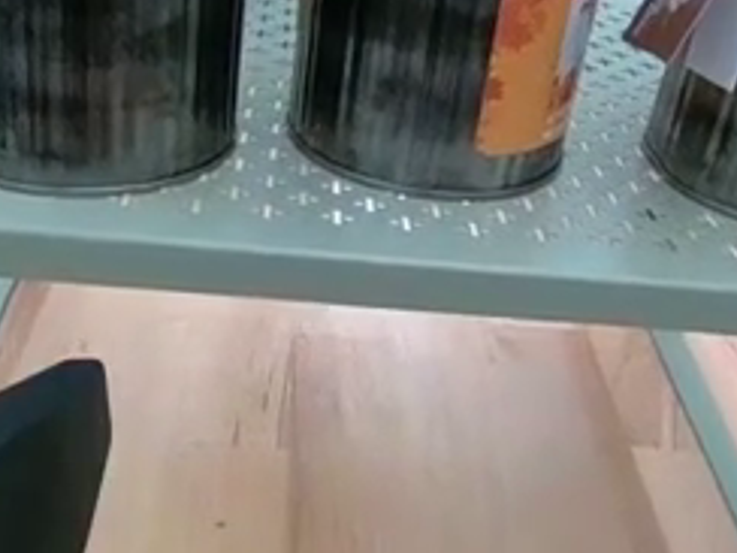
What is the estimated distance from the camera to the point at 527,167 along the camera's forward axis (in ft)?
0.806

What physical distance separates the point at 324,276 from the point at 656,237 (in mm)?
86

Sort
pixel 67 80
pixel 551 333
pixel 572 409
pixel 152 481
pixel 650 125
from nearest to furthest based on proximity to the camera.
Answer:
pixel 67 80 < pixel 650 125 < pixel 152 481 < pixel 572 409 < pixel 551 333

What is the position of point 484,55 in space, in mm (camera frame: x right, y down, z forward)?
(27, -50, 222)

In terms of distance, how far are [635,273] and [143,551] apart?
8.06 inches

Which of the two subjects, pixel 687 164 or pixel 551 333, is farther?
pixel 551 333

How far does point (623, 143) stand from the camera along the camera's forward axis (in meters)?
0.288

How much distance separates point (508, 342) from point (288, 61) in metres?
0.221

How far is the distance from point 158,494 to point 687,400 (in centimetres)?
24.7

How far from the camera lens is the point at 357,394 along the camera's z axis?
430mm

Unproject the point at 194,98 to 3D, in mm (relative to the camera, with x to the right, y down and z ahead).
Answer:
(-40, -41, 223)

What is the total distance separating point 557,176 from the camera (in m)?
0.262

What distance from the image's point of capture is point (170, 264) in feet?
0.697

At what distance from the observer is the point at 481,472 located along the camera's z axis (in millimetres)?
399

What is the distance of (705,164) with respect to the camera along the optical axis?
10.07 inches

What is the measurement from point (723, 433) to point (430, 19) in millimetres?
295

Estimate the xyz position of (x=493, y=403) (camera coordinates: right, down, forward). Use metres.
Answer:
(0.056, 0.056, 0.440)

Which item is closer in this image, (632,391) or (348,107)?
(348,107)

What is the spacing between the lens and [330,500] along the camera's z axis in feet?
1.229

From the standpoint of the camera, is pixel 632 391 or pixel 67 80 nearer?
pixel 67 80

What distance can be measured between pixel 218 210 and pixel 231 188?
11 mm

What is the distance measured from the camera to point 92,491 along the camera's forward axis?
0.337ft

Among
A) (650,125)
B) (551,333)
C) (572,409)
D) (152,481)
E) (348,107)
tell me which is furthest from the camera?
(551,333)
